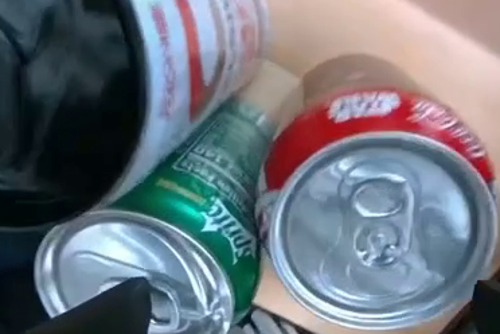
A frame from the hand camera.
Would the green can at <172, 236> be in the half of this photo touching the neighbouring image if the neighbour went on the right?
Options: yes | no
no
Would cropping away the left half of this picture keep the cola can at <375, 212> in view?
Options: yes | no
yes
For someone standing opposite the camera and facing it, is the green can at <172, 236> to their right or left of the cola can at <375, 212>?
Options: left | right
right
